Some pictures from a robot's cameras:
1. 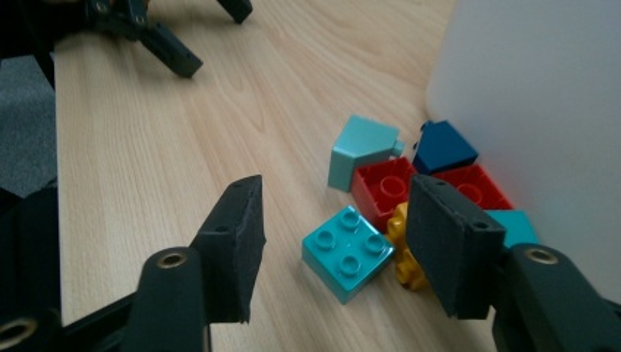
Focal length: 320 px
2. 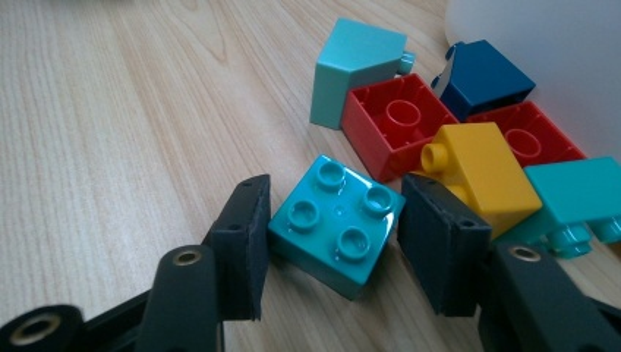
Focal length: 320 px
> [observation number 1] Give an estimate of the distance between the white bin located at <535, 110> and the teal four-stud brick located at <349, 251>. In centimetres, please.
It comes to 10.2 centimeters.
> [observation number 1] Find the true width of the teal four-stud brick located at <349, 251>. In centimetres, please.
Somewhere near 3.2 centimeters.
